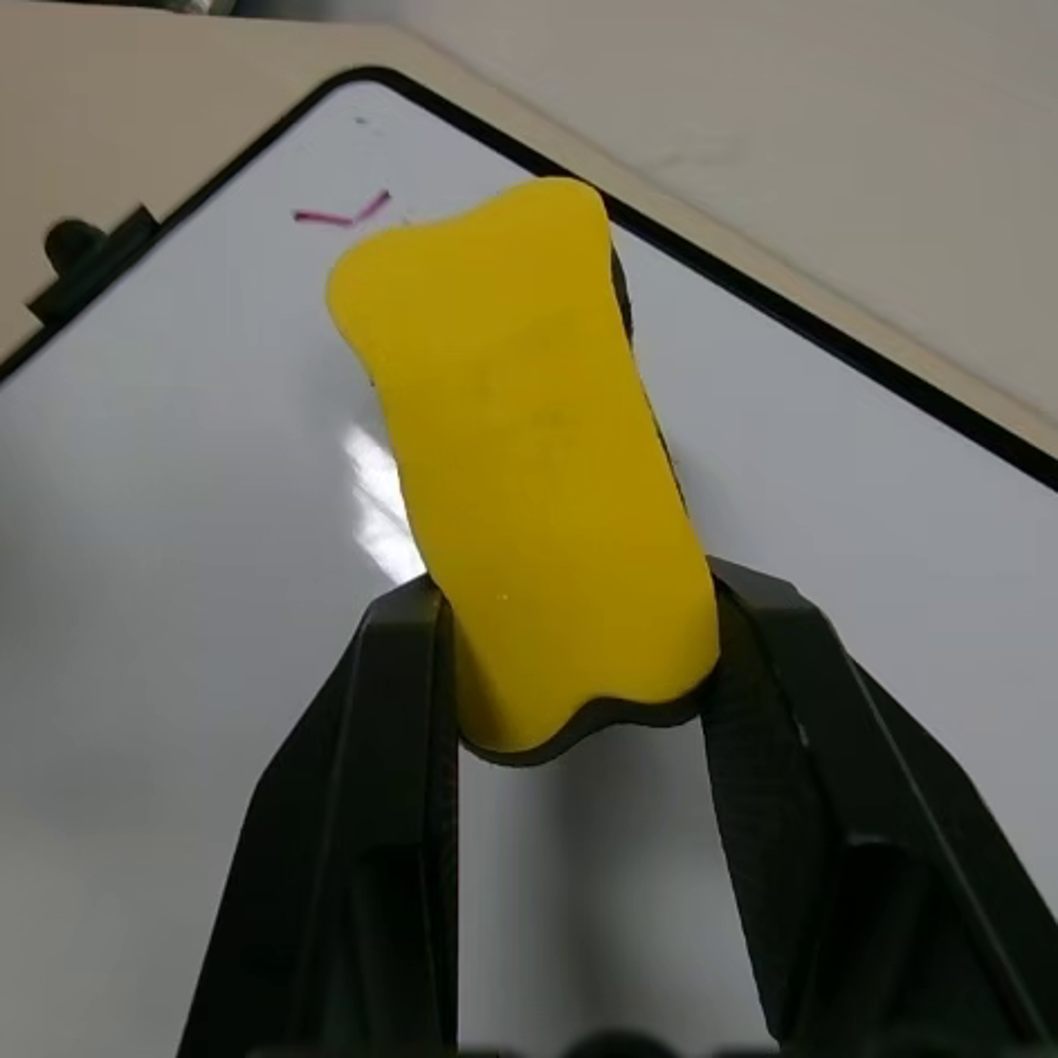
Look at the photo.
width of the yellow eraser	2.9 centimetres
